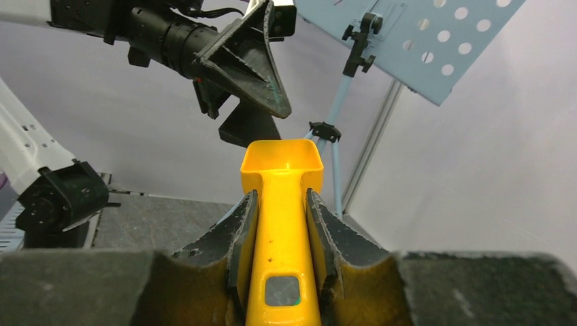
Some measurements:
In this photo, of pixel (248,123) and pixel (77,271), the one closer to the camera is pixel (77,271).
Measured point to point, pixel (422,185) and pixel (77,271) are 86.7 centimeters apart.
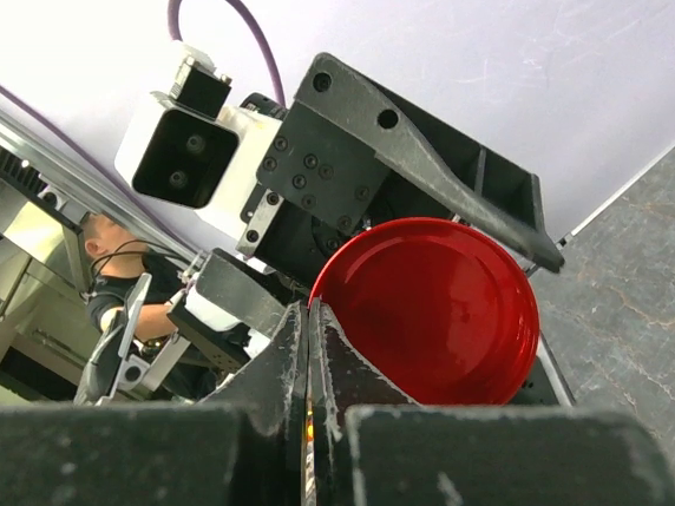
In this photo, of pixel (327,96) and pixel (480,84), the one closer to the camera is pixel (327,96).
Measured point to point, pixel (335,116) and pixel (608,287) are 44.4 centimeters apart.
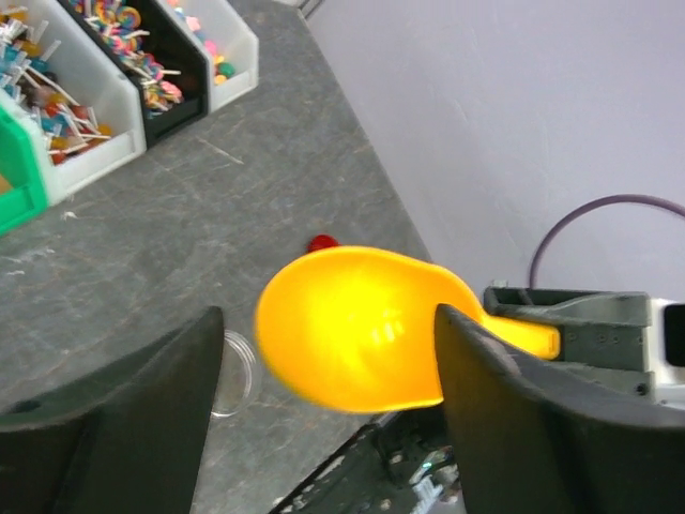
In this photo, of pixel (82,92) and pixel (225,122), the one closer to the camera is pixel (82,92).
Measured point to point, pixel (305,59) and pixel (178,56) are 36.6 centimeters apart.
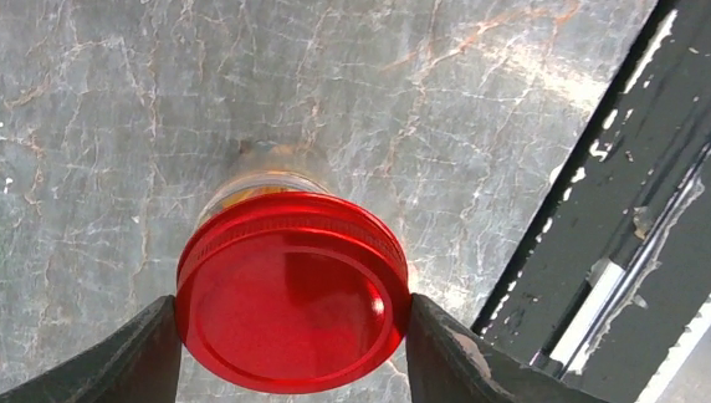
Measured point to point, pixel (204,57) and pixel (266,57) are 3.3 centimeters apart.
